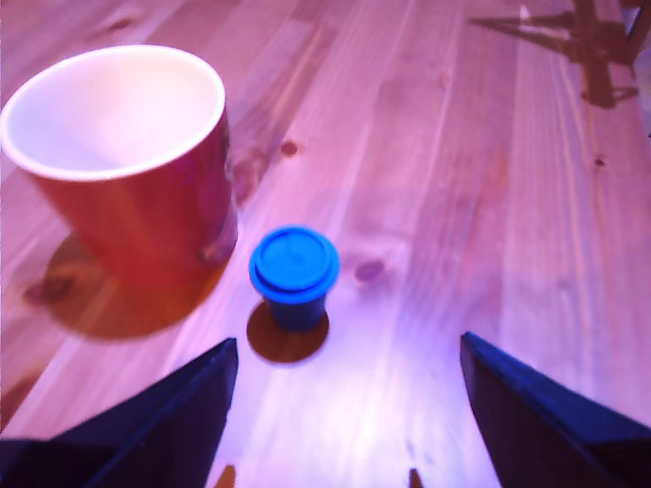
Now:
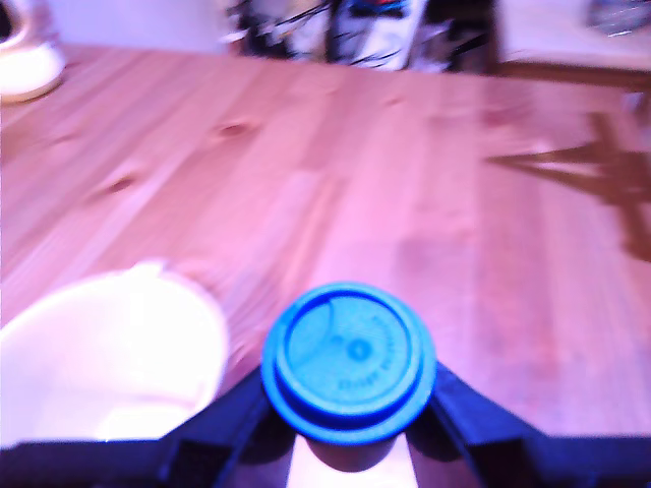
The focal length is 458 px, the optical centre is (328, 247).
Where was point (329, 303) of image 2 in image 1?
moved
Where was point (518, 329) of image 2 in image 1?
[479, 152]
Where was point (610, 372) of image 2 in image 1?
[553, 185]
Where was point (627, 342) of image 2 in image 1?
[571, 164]
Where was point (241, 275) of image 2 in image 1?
[235, 103]
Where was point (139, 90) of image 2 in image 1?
out of view
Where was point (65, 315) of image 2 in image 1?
[86, 76]
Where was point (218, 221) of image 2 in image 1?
[213, 59]
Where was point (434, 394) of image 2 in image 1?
on the gripper
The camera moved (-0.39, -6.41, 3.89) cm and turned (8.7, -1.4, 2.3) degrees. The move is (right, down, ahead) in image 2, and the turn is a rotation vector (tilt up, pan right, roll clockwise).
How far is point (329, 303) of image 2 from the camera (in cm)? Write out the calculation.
Match in image 1: it moved, so can't triangulate
Depth by eye ≈ 10.1 cm
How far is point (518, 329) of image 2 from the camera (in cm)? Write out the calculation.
Match in image 1: (479, 152)
Lens distortion: small
Corrected for the turn = (479, 152) rotated by (-8.7, 1.4, -2.3) degrees = (486, 216)
Parallax in y = 216 − 329 = -113 px
Pixels from centre = 216 − 247 = -31 px
Depth = (focal length × move down − pixels from centre × move ahead) / parallax = (458 × (-6.41) − (-31) × 3.89) / (-113) = (-2935.78 − (-120.59)) / (-113) = -2815.19 / (-113) = 24.9 cm
